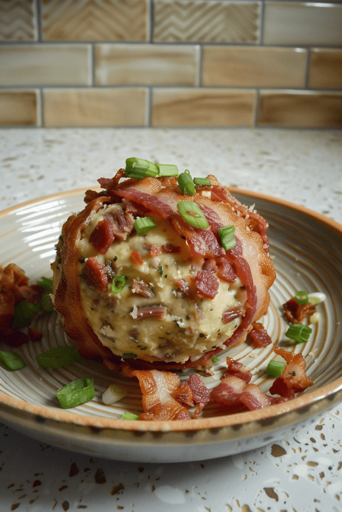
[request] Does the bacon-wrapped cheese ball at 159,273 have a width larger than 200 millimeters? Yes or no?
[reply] no
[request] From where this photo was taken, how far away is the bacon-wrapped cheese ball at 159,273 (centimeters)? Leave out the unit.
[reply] 40
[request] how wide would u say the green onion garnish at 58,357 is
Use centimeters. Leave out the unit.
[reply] 1
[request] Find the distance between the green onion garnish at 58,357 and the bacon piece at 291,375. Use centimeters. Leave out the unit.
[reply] 13
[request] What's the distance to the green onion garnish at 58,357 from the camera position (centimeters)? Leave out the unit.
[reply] 43
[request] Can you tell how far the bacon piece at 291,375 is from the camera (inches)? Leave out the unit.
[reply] 16
